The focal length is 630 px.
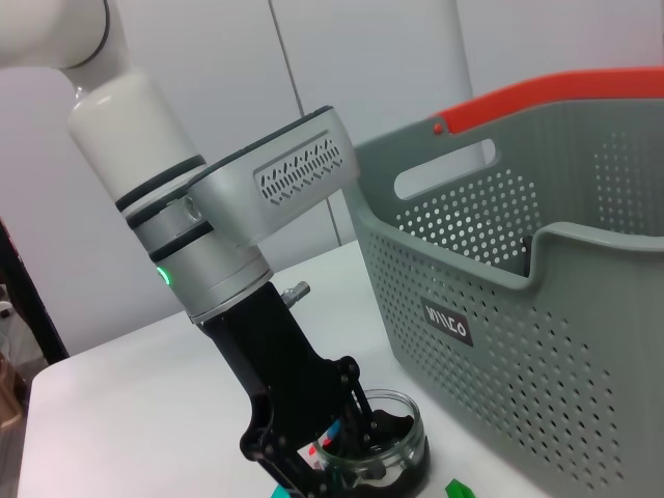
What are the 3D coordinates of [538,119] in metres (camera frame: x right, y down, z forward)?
(0.190, -0.126, 0.599)

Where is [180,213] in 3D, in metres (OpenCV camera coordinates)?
(-0.090, -0.023, 0.359)

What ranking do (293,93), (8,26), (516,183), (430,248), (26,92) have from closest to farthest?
1. (8,26)
2. (430,248)
3. (516,183)
4. (26,92)
5. (293,93)

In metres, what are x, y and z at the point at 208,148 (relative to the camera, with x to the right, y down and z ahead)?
(-0.166, -0.133, 0.805)

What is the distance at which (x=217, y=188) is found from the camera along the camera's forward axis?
0.33 metres

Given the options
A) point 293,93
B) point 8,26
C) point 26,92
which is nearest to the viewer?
point 8,26

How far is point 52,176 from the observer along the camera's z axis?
2.475ft

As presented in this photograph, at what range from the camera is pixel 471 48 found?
84.5 centimetres

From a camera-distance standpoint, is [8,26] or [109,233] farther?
[109,233]

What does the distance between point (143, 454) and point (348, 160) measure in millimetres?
340

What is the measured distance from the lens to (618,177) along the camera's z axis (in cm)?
57.0

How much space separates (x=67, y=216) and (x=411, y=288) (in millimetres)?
509

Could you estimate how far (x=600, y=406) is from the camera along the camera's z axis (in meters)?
0.31

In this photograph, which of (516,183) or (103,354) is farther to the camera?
(103,354)

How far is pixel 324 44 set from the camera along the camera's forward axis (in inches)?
32.09

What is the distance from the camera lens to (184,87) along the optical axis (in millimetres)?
774

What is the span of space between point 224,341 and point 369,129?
0.56 meters

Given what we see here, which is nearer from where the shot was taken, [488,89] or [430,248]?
[430,248]

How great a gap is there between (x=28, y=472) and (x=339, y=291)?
36.6 cm

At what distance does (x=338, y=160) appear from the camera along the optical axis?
36.5 centimetres

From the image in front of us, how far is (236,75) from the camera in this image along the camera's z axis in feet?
2.59

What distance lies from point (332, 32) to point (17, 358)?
2388mm

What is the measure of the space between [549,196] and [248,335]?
1.249 ft
